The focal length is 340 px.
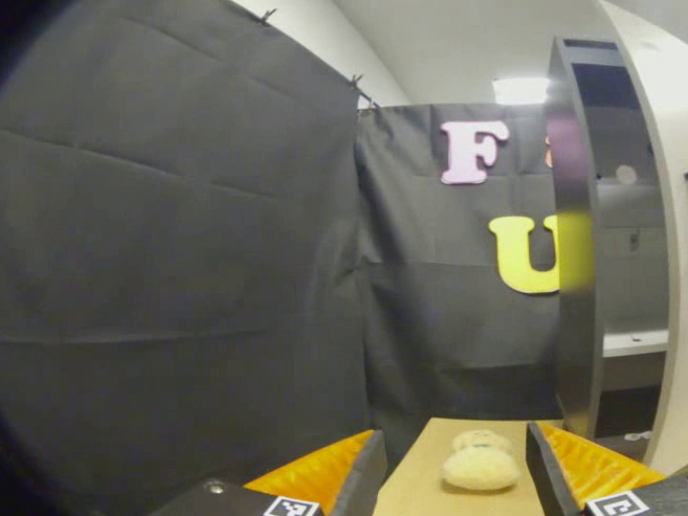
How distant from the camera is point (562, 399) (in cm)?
59.8

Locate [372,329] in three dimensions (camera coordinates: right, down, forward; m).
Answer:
(0.100, 0.308, 1.257)

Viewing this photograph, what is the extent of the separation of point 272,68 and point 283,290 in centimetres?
88.2

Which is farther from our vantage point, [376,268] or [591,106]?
[376,268]

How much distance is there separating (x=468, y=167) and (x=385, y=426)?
1276mm

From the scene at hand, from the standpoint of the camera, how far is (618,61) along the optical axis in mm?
403

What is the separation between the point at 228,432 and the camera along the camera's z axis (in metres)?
0.764

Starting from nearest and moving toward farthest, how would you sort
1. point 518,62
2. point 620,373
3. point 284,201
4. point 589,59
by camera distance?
point 589,59 → point 620,373 → point 284,201 → point 518,62

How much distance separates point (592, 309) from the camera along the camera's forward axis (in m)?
0.426

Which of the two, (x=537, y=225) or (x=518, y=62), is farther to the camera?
(x=518, y=62)

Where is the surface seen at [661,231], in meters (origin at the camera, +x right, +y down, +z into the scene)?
(0.782, -0.079, 0.559)

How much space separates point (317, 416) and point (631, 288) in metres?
1.029

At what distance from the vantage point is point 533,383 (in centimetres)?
100.0

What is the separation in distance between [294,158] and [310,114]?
25.1cm

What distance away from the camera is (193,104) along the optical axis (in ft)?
2.579

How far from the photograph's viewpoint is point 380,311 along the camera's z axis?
1256 mm

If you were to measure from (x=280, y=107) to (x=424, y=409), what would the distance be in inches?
53.81

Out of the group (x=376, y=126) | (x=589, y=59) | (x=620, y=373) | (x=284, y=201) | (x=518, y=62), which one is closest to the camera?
(x=589, y=59)

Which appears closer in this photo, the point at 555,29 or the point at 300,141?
the point at 300,141

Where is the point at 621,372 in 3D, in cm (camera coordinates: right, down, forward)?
(64.1, 32.9, 55.7)

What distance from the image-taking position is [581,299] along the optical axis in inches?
19.42

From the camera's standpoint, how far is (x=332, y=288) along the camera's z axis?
1.196 meters

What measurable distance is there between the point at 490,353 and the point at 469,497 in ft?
2.260
